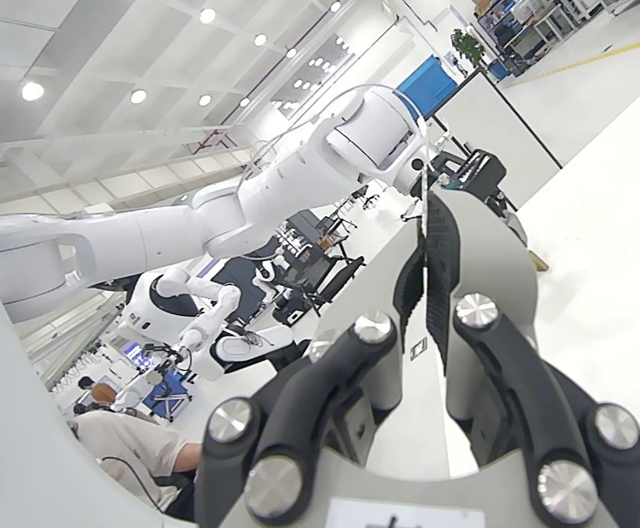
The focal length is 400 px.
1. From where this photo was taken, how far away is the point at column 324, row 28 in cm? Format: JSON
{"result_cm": 589}
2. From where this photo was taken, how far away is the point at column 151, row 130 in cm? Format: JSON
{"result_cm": 612}
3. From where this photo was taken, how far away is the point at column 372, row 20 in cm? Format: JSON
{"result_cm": 568}
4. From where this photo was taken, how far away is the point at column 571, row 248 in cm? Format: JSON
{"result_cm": 44}
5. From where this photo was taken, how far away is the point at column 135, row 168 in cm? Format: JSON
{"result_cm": 646}
